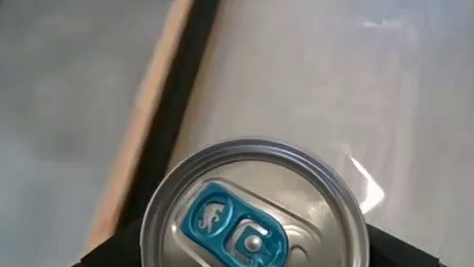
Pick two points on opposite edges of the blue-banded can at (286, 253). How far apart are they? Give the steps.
True size ≈ 4.8 cm
Opposite edges: (141, 253), (368, 253)
Apparent size = 368 - 141 = 227 px
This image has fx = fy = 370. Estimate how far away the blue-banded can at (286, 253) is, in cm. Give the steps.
Depth = focal length * true size / apparent size = 370 * 4.8 / 227 = 7.8 cm
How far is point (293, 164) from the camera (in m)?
0.086
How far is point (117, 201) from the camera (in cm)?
25.3
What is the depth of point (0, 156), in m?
1.218
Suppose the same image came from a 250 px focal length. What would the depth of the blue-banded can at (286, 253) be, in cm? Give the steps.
Depth = focal length * true size / apparent size = 250 * 4.8 / 227 = 5.3 cm
